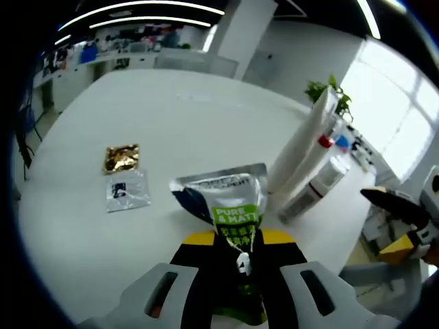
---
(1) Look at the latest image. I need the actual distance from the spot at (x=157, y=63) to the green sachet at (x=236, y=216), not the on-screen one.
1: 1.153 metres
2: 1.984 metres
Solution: 1
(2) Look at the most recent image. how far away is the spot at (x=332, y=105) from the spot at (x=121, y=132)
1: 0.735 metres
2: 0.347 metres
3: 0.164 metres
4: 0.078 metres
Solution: 2
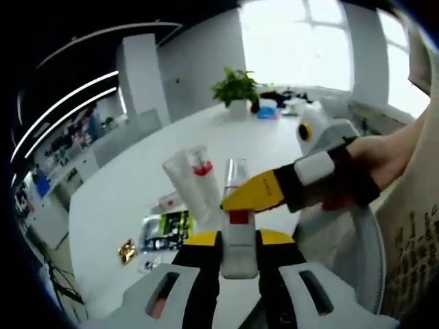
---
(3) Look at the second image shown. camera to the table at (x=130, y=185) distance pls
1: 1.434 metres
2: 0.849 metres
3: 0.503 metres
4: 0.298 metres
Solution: 3
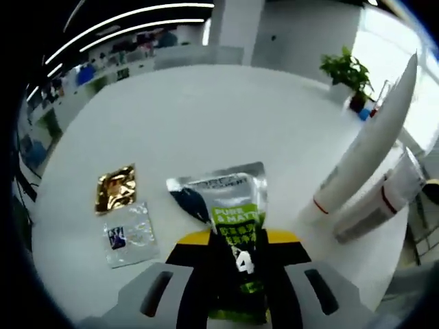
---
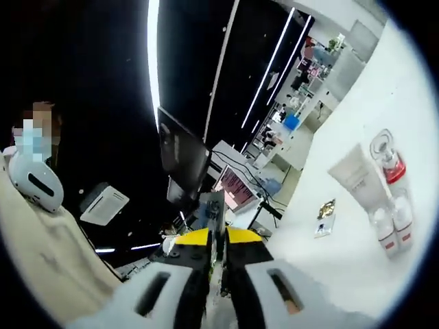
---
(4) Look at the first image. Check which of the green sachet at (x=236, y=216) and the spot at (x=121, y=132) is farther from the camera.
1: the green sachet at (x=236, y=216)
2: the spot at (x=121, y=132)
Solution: 2
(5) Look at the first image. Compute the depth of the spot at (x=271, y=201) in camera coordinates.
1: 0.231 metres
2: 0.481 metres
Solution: 1
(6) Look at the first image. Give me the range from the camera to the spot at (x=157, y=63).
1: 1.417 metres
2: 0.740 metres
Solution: 2
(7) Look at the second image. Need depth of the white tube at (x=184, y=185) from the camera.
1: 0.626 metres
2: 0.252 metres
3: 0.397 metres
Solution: 2
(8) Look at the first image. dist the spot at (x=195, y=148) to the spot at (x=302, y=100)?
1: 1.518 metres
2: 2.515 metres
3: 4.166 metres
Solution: 2
